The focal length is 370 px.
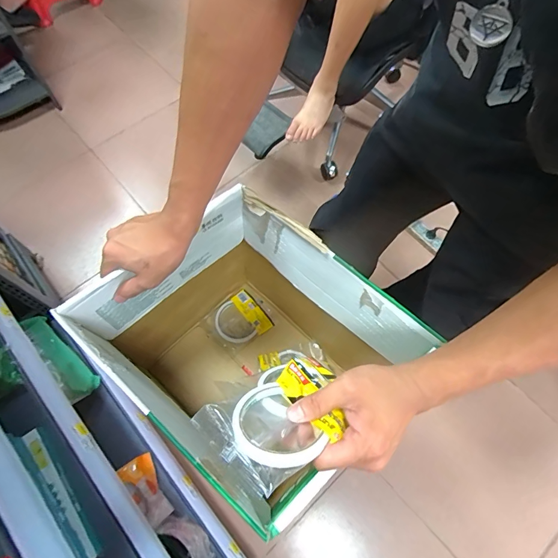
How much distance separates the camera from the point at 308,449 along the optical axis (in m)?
0.320

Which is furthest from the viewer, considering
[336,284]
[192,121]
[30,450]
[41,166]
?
[41,166]

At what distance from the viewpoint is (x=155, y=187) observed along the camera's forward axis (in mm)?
1546

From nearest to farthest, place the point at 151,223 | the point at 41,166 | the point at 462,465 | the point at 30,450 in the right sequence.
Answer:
the point at 151,223 < the point at 30,450 < the point at 462,465 < the point at 41,166

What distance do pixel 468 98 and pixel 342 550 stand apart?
43.20 inches

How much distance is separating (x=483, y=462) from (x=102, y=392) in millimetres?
1120

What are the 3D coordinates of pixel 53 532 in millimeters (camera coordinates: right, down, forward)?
(-342, 385, 569)

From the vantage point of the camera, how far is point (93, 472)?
67.5 centimetres

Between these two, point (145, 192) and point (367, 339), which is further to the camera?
point (145, 192)

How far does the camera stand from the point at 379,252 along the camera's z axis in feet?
2.754

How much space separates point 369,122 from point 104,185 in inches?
46.08

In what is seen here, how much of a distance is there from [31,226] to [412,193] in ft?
4.648

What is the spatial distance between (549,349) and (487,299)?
0.287 meters

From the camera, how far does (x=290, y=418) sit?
35.1cm

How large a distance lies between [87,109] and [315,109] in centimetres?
112.4

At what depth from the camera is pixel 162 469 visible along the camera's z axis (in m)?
0.918

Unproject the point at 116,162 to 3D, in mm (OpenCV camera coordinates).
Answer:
(-659, -475, 1522)

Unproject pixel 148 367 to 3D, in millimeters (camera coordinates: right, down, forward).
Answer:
(-258, 174, 742)

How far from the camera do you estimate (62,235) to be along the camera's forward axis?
58.71 inches

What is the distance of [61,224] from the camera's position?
1498mm

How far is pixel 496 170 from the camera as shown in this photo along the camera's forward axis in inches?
17.27

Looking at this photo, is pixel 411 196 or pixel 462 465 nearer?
pixel 411 196
